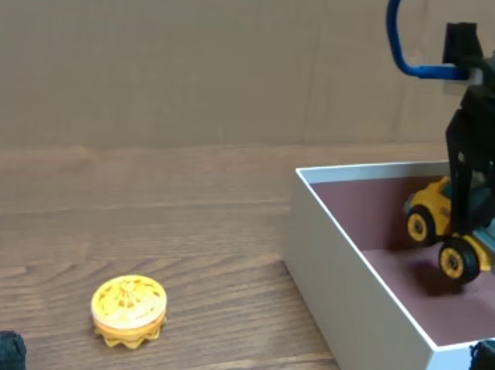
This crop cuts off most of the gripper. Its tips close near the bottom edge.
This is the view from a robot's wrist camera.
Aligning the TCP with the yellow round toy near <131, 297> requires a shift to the left.
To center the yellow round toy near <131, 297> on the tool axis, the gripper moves 0.082 meters left and 0.132 meters down.
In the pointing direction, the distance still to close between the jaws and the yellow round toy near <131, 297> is 0.183 meters.
